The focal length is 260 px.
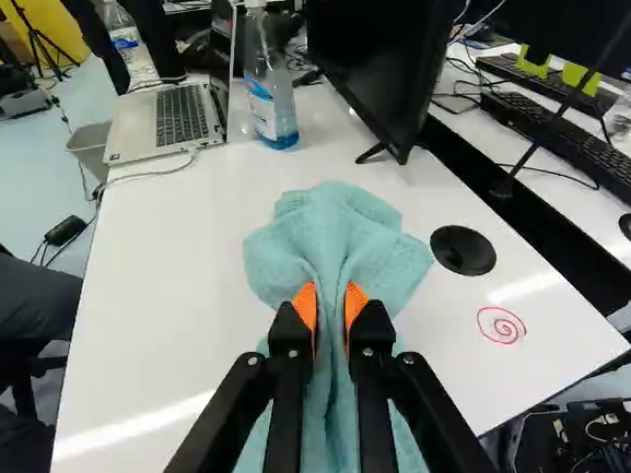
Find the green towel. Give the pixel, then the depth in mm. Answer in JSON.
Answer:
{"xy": [337, 232], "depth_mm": 191}

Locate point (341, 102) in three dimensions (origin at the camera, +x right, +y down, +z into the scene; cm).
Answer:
(6.6, -33.5, 66.6)

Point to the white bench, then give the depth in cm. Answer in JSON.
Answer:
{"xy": [152, 315], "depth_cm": 31.3}

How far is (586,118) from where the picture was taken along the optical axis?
57.2 cm

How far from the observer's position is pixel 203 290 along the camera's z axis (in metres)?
0.333

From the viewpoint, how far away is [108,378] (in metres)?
0.267

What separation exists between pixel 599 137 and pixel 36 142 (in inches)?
130.76

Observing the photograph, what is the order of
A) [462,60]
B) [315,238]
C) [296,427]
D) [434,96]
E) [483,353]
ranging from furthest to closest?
[462,60] → [434,96] → [483,353] → [315,238] → [296,427]

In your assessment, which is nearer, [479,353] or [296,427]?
[296,427]

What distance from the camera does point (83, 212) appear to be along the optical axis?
1589mm

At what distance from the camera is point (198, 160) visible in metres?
0.520

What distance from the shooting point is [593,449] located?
61.8 centimetres

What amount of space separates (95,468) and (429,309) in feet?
1.171

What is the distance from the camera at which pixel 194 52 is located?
0.782 m

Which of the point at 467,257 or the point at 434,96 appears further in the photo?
the point at 434,96

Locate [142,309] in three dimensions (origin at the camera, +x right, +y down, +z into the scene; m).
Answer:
(-0.207, 0.088, 0.318)

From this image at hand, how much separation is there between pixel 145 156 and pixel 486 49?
106.2cm

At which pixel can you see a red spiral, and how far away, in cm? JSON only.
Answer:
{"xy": [502, 326], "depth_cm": 28.6}

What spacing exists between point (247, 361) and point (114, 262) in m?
0.345

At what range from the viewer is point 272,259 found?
198 millimetres

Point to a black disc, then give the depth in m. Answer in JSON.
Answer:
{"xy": [462, 251], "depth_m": 0.355}
